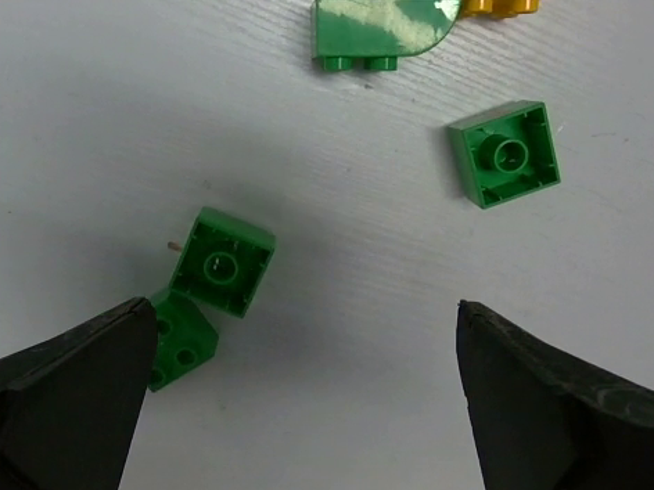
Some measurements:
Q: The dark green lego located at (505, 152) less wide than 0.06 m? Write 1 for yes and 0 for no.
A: 1
